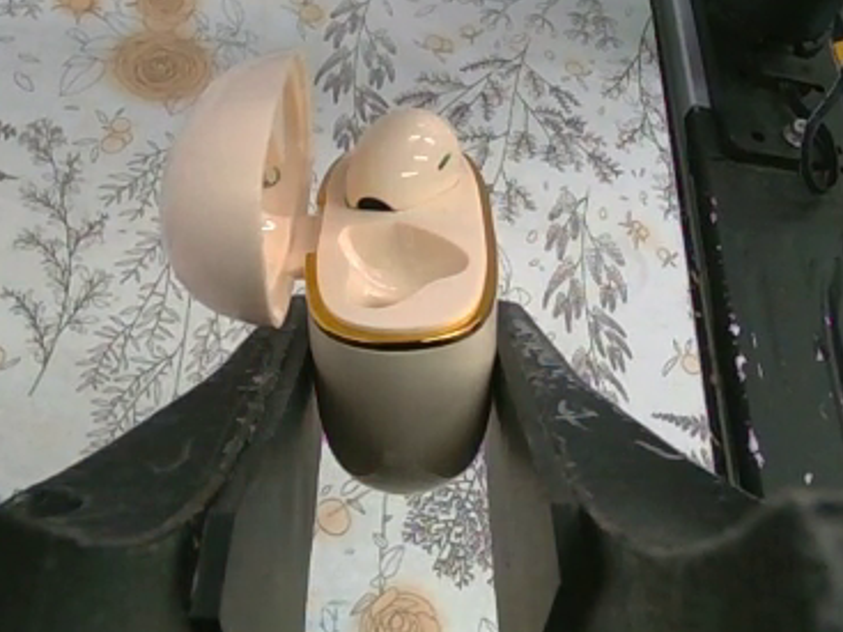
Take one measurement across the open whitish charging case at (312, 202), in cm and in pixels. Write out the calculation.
Actual size ≈ 4.9 cm
Edges: (209, 86), (488, 400)
Size in pixels = √((488 − 209)² + (400 − 86)²) = 420 px
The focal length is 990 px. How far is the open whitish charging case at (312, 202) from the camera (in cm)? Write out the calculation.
Distance = focal length × actual size / size in pixels = 990 × 4.9 / 420 = 11.6 cm
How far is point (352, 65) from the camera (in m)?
0.454
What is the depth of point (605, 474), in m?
0.082
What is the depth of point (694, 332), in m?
0.407
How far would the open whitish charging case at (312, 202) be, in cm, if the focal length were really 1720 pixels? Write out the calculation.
Distance = focal length × actual size / size in pixels = 1720 × 4.9 / 420 = 20.1 cm
